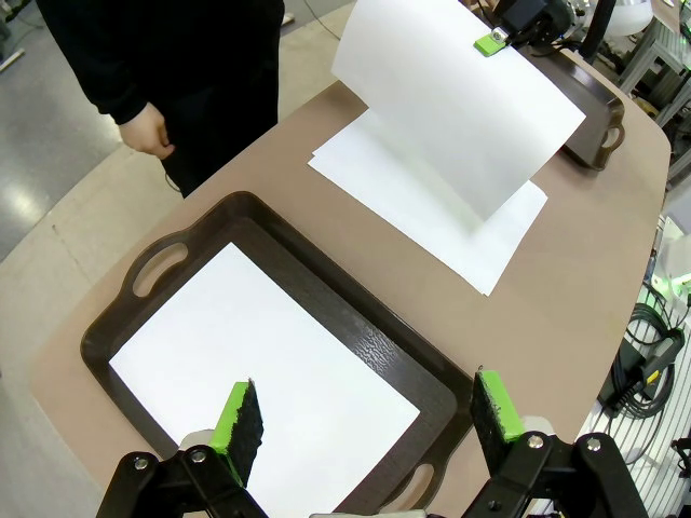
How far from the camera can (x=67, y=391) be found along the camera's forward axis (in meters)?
0.374

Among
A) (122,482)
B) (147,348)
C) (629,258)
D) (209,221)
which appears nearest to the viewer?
(122,482)

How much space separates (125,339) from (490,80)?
0.507 m

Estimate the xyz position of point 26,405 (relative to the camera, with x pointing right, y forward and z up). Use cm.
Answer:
(-122.6, 107.9, -55.3)

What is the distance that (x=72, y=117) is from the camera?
5.050 ft

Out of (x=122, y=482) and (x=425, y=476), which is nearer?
(x=122, y=482)

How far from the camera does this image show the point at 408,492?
14.73 inches

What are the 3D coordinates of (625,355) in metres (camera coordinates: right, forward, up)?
(0.558, 0.612, -0.183)

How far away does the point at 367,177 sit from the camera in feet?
1.710

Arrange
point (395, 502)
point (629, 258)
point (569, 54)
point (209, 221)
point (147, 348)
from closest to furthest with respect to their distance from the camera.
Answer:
1. point (395, 502)
2. point (147, 348)
3. point (209, 221)
4. point (629, 258)
5. point (569, 54)

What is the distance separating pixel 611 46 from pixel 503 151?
2976 millimetres

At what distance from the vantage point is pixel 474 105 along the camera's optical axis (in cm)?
39.3

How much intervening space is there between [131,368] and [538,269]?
1.768ft

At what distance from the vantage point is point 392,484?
379 millimetres

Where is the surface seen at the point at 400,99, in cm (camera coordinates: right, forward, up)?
(7.2, 45.6, 20.4)

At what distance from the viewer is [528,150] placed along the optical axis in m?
0.379

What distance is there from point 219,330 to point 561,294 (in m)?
0.454

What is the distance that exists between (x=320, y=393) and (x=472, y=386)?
171 millimetres

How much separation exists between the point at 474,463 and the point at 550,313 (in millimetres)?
224

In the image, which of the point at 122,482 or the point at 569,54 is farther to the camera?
the point at 569,54

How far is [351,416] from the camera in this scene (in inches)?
15.88

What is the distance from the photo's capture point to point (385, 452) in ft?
1.286

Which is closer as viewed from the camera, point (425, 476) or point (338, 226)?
point (425, 476)
